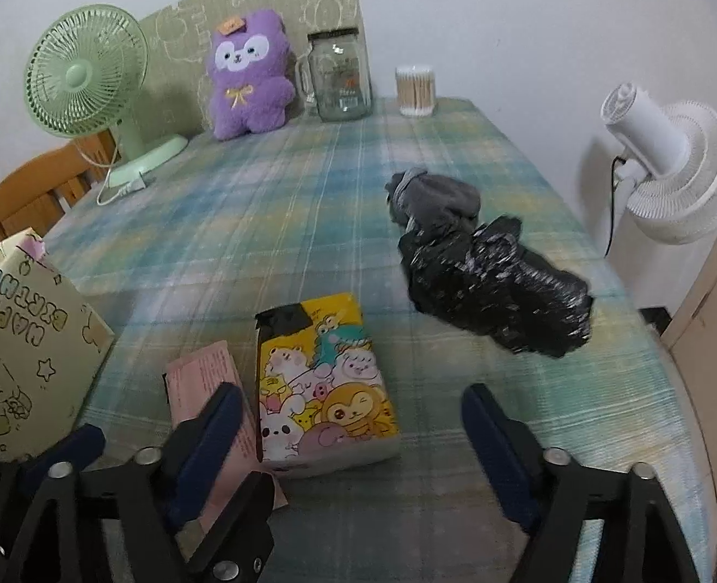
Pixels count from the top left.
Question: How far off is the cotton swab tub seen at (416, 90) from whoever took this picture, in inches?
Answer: 15.7 inches

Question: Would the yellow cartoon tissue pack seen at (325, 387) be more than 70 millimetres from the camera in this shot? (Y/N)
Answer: Y

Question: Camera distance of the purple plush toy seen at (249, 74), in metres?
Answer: 0.401 metres

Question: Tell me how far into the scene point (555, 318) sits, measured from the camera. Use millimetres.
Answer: 132 millimetres

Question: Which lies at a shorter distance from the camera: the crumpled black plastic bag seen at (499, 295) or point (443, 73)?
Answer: The crumpled black plastic bag seen at (499, 295)

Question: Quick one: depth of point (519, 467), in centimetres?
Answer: 6.5 centimetres

